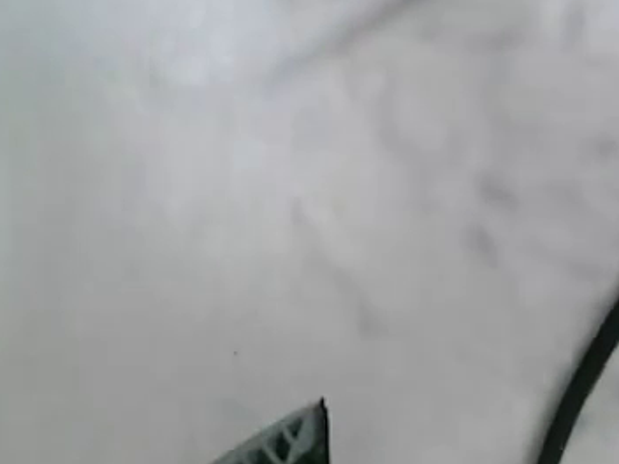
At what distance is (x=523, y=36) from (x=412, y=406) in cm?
8.3

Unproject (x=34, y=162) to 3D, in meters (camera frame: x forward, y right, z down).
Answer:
(0.191, -0.063, -0.016)

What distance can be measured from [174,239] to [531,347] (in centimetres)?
8.1

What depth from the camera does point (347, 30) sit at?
0.593 feet

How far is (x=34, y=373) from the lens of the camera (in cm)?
18.1

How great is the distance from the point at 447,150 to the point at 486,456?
0.065 metres

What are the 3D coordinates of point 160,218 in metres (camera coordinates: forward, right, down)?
(0.181, -0.033, -0.003)

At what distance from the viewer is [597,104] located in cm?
16.5

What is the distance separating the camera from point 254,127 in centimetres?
18.1

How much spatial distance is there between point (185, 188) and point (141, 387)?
0.045m

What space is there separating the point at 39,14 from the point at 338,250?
0.093 metres

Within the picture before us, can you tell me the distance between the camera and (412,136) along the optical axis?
0.173 metres

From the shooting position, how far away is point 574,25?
0.170 metres

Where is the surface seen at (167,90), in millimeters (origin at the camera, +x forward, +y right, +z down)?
(187, -32, -32)

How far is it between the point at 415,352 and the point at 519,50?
0.226 ft

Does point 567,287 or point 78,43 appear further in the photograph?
point 78,43

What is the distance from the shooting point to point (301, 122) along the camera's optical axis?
0.586ft

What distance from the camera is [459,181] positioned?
0.168 m

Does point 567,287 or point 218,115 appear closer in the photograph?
point 567,287

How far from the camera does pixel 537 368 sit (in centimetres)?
15.7
